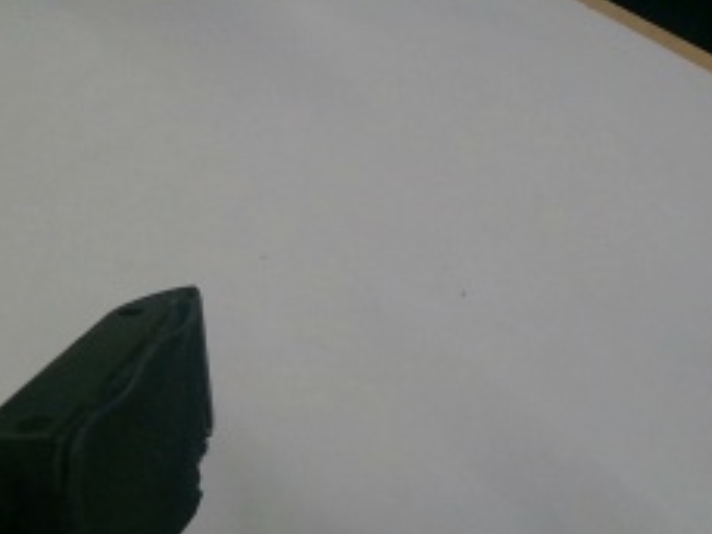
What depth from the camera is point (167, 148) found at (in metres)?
0.235

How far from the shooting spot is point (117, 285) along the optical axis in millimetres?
186

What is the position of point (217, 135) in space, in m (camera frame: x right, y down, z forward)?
(-0.048, -0.046, 0.245)

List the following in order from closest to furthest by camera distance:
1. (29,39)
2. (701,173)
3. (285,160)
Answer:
(285,160)
(29,39)
(701,173)

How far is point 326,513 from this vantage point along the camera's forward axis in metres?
0.148

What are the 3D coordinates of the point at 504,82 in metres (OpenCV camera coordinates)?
(0.072, -0.089, 0.322)

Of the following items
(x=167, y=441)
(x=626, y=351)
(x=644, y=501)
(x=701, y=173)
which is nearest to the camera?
(x=167, y=441)

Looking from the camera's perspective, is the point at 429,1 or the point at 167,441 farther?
the point at 429,1

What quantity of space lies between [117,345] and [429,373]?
0.114m

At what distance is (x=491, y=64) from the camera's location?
33.5 cm

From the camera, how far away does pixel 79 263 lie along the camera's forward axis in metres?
0.190

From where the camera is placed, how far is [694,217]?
0.873ft

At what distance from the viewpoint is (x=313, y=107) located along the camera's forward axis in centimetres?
27.2

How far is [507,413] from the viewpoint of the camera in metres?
0.176

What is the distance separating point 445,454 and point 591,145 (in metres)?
0.184

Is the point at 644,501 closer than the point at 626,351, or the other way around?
the point at 644,501

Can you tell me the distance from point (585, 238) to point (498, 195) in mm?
36

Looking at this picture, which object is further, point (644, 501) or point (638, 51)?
point (638, 51)

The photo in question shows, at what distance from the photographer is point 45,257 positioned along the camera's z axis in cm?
18.9

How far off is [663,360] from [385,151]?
0.124 metres

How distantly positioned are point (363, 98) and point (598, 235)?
11.2 centimetres

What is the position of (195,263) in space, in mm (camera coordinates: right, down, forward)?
(-45, -1, 197)

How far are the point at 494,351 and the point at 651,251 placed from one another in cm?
9.1
